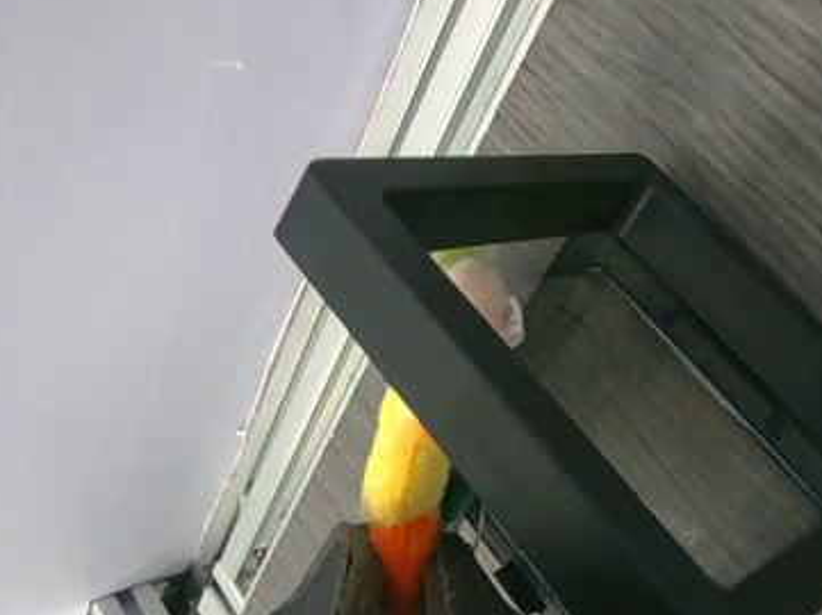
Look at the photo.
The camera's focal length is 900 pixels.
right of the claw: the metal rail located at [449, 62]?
yes

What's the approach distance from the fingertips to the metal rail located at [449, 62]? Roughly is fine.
4 inches

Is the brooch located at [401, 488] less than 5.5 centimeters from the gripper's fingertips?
yes

